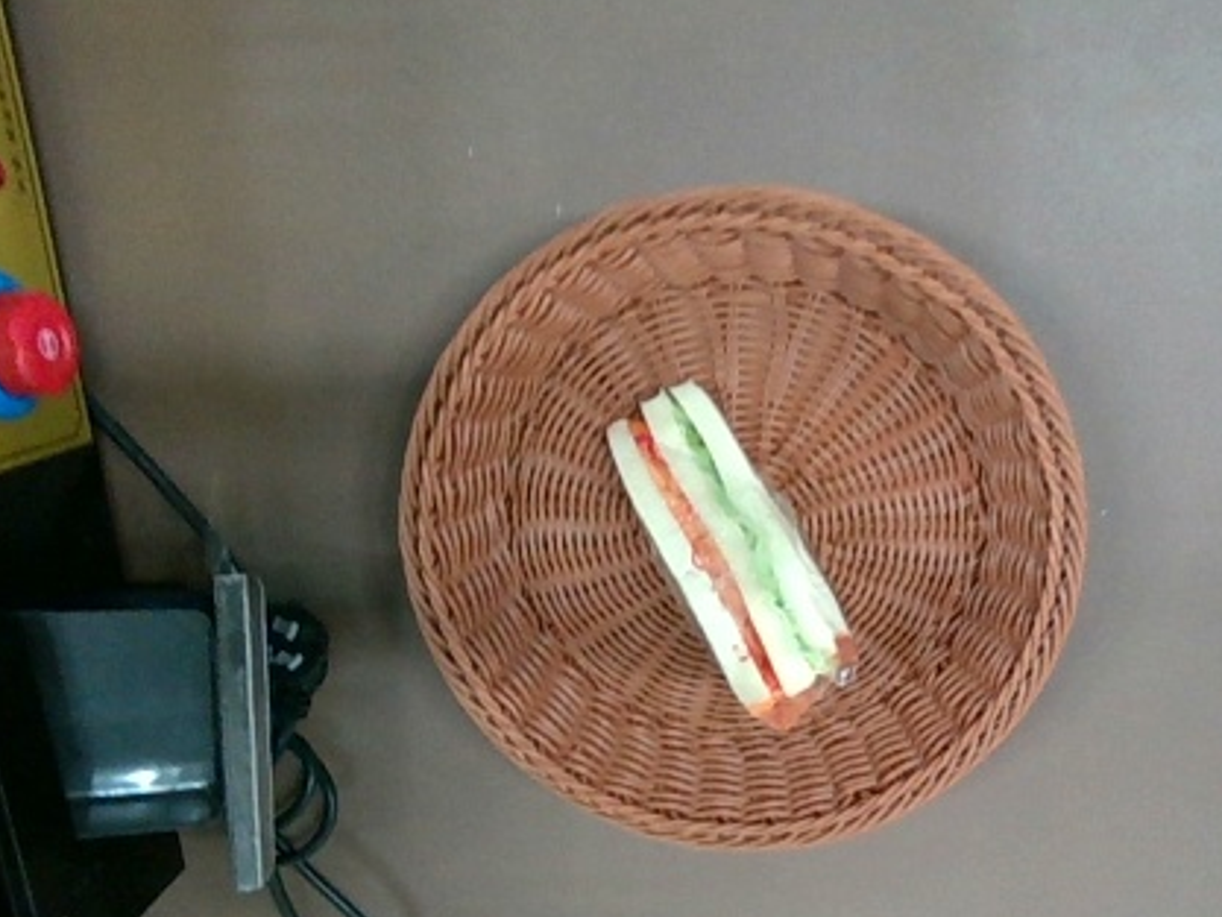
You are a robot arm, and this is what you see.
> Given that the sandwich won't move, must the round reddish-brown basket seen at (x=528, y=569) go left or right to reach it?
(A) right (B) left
A
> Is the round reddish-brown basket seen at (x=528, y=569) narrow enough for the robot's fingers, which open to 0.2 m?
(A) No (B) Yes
A
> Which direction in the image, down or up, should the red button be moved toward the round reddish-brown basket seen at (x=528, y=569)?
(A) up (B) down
B
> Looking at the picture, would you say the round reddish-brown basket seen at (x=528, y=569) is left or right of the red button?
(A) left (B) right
B
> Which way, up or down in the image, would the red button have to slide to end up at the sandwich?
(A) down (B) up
A
